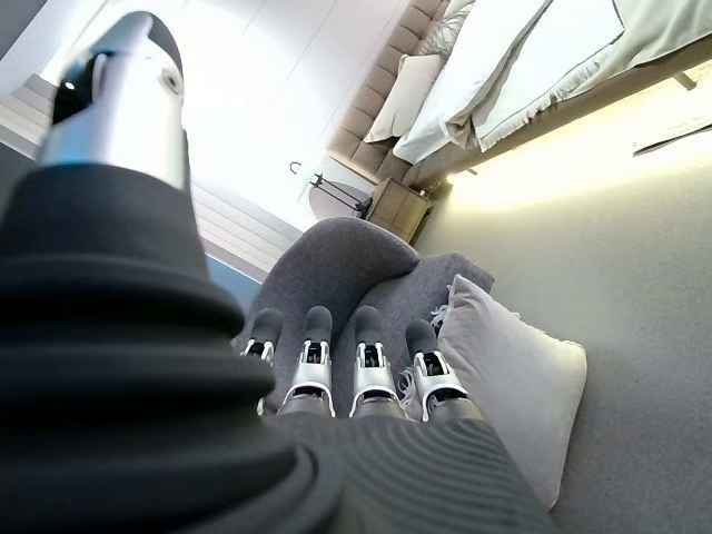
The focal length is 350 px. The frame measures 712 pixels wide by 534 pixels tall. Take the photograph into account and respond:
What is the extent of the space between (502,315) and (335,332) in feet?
2.439

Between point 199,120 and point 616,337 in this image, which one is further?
point 199,120

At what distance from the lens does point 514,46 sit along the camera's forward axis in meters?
1.294

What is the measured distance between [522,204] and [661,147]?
20.34 inches

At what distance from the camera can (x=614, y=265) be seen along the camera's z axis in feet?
3.206

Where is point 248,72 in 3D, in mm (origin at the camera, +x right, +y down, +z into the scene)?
(-588, -1235, 2522)

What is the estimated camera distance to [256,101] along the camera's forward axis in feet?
8.324

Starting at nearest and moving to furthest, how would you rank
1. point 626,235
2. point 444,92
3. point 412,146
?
point 626,235 → point 444,92 → point 412,146

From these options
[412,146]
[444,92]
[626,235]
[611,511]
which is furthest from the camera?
[412,146]

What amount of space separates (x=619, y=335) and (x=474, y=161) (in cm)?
112.2

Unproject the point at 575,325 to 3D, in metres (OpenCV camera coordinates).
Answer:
(0.681, 0.224, 0.984)

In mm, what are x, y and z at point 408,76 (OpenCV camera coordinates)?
(557, -1208, 2512)

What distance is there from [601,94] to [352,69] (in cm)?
194.7

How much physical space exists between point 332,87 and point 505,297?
2054 millimetres

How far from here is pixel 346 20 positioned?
2677 mm

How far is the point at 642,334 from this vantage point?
0.816m

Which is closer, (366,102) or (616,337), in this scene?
(616,337)

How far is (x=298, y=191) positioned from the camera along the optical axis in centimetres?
261.0

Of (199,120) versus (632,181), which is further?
(199,120)

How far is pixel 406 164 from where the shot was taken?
267.7cm

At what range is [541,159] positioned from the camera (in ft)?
5.015

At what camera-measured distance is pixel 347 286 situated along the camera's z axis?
4.669 feet

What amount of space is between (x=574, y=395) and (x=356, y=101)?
95.48 inches
